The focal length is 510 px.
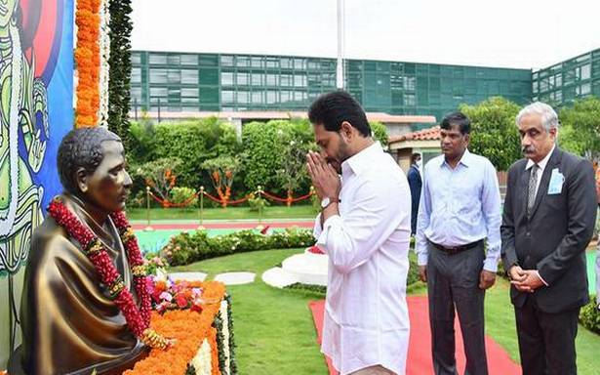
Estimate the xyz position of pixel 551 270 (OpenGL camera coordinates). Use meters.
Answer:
(1.37, -0.45, -2.76)

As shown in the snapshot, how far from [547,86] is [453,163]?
40.0 m

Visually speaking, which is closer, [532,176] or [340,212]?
[340,212]

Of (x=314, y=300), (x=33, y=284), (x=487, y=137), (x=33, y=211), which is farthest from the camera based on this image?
(x=487, y=137)

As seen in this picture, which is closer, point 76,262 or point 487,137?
point 76,262

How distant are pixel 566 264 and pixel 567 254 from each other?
0.18 feet

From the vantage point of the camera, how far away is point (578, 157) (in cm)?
287

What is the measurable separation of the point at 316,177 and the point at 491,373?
2.89 metres

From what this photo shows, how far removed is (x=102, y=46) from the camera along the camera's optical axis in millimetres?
4145

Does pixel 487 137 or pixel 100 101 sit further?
pixel 487 137

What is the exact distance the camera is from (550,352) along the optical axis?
286 cm

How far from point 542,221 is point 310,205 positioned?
1701 cm

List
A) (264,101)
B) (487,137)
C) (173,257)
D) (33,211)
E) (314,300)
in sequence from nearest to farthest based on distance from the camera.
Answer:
(33,211)
(314,300)
(173,257)
(487,137)
(264,101)

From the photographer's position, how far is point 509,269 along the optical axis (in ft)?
9.96

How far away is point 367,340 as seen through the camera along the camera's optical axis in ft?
6.26

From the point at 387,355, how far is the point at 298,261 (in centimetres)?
561

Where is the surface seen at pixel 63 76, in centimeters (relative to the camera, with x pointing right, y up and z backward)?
(-155, 73, -335)

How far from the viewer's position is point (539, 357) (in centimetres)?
302

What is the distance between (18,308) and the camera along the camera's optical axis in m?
2.68

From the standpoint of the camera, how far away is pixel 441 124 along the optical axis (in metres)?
3.49

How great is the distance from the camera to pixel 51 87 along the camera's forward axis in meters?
3.09

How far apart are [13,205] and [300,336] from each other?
3.18m

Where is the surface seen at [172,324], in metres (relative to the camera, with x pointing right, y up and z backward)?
(-0.71, -0.76, -2.82)
